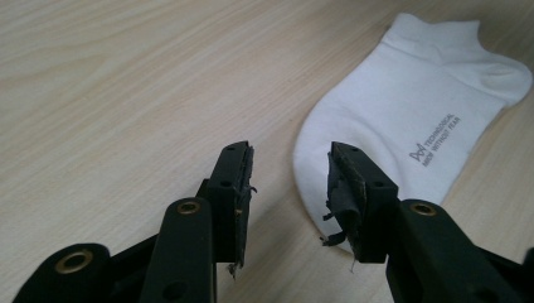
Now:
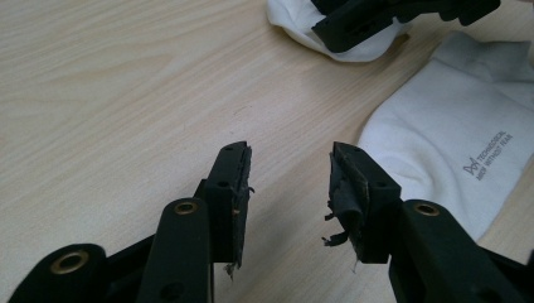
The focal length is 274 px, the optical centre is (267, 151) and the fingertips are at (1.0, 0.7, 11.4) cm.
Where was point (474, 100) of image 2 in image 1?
[423, 84]
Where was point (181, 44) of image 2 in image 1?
[117, 43]
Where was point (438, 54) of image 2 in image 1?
[387, 38]
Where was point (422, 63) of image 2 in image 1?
[371, 49]
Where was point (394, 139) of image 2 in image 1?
[337, 130]
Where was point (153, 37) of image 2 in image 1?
[85, 37]
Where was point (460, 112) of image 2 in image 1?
[408, 98]
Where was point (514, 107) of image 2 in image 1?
[463, 89]
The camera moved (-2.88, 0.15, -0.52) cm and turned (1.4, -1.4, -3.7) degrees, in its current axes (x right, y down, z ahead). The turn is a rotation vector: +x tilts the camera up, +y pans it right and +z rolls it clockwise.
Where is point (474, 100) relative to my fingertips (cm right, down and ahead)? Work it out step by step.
In image 1: (423, 84)
Lens distortion: small
With the camera's turn undone = (423, 84) rotated by (-1.4, 1.4, 3.7) degrees = (435, 101)
Parallax in x = 435 - 474 = -39 px
Pixels from centre = 435 - 267 = 168 px
Depth = (focal length * move right - pixels from centre * move ahead) / parallax = (274 * (-2.88) - 168 * (-0.52)) / (-39) = (-789.12 - (-87.36)) / (-39) = -701.76 / (-39) = 18.0 cm
Right of the camera = (x - centre x) * depth / focal length = (474 - 267) * 18.0 / 274 = 13.6 cm
Down from the camera = (y - centre y) * depth / focal length = (100 - 151) * 18.0 / 274 = -3.4 cm
Offset = (right, down, depth) - fingertips = (13.6, -3.4, 18.0) - (1.0, 0.7, 11.4) = (12.6, -4.1, 6.6) cm
Is that point where the fingertips would close? no
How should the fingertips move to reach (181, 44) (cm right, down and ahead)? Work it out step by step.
In image 1: (117, 43)
Lens distortion: small
With the camera's turn undone = (117, 43) rotated by (-1.4, 1.4, 3.7) degrees = (134, 43)
Parallax in x = 134 - 181 = -47 px
Pixels from centre = 134 - 267 = -133 px
Depth = (focal length * move right - pixels from centre * move ahead) / parallax = (274 * (-2.88) - (-133) * (-0.52)) / (-47) = (-789.12 - 69.16) / (-47) = -858.28 / (-47) = 18.3 cm
Right of the camera = (x - centre x) * depth / focal length = (181 - 267) * 18.3 / 274 = -5.7 cm
Down from the camera = (y - centre y) * depth / focal length = (44 - 151) * 18.3 / 274 = -7.1 cm
Offset = (right, down, depth) - fingertips = (-5.7, -7.1, 18.3) - (1.0, 0.7, 11.4) = (-6.7, -7.8, 6.9) cm
Is that point where the fingertips would close? no
